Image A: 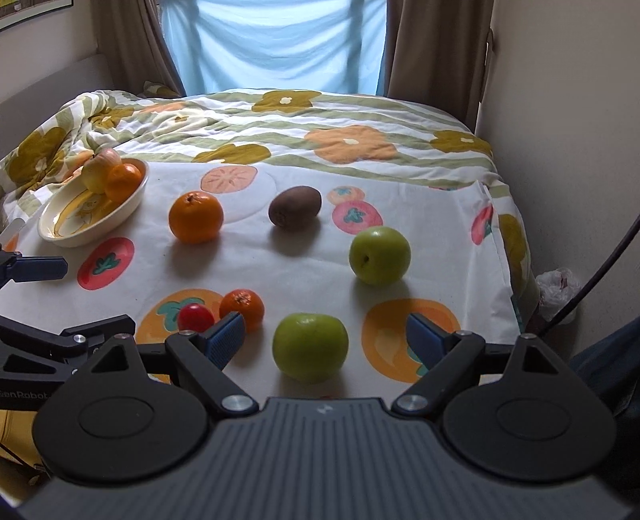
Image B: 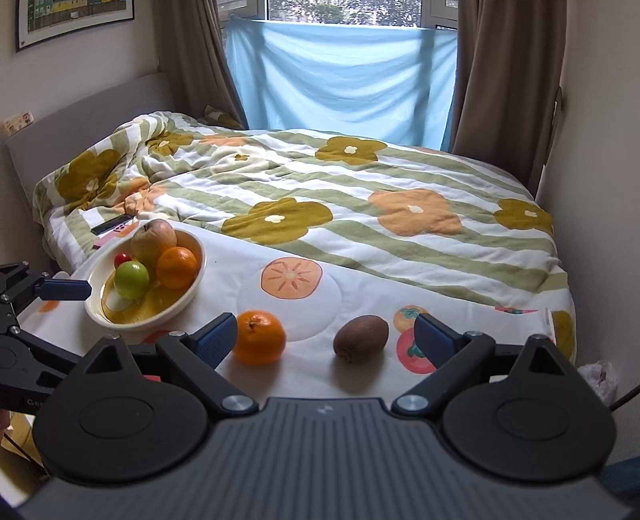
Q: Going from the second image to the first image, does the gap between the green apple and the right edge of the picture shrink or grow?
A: shrink
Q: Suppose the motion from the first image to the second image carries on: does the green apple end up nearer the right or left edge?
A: left
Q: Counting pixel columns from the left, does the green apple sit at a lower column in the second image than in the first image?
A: yes
